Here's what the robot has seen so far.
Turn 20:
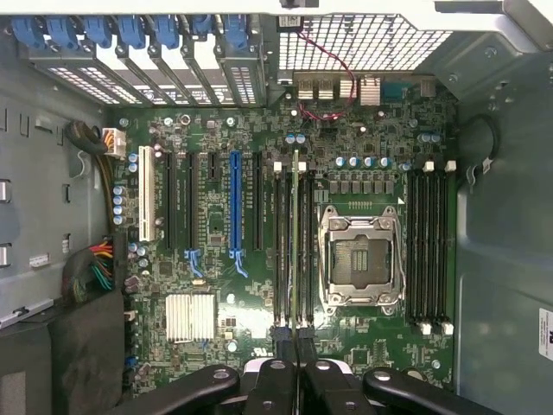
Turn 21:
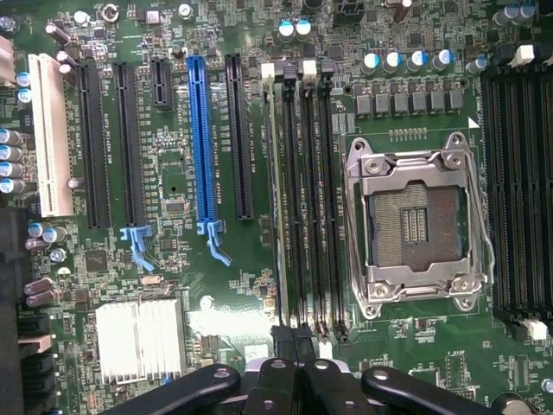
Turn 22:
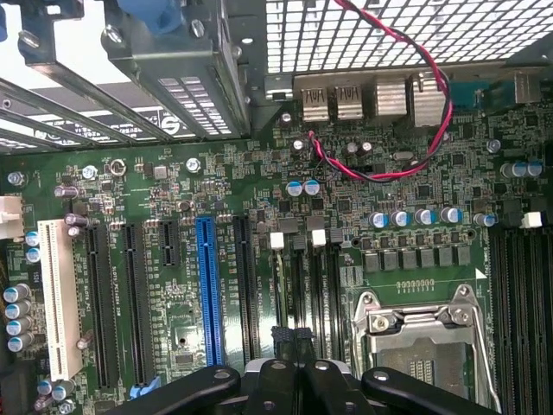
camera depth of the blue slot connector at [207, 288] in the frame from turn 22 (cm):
18.7
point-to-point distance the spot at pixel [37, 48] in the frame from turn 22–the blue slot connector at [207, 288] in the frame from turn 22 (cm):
13.4
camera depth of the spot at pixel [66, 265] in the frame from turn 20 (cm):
25.6
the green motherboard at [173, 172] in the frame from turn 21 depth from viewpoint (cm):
19.3
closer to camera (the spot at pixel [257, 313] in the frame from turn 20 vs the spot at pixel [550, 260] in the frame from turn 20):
spot at pixel [550, 260] in the frame from turn 20
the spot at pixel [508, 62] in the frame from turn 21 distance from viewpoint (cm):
18.1
